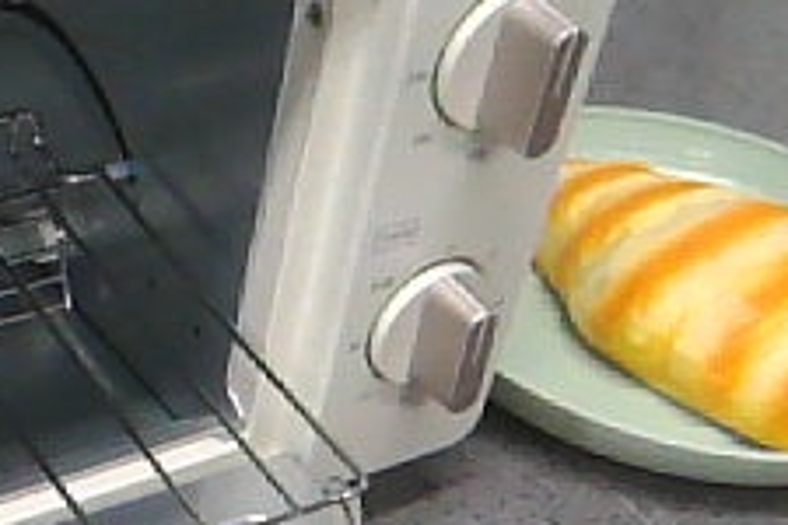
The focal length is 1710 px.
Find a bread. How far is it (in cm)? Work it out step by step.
Pixel: (691, 281)
Edge pixels: (681, 402), (749, 196)
Apparent span = sqrt((749 - 681)**2 + (402 - 196)**2) = 217 px
Physical span ~ 6.9 cm
Distance = focal length * physical span / apparent span = 1710 * 6.9 / 217 = 54.4 cm
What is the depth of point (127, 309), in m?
0.479
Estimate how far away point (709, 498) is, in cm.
51.7
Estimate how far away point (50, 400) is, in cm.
46.6
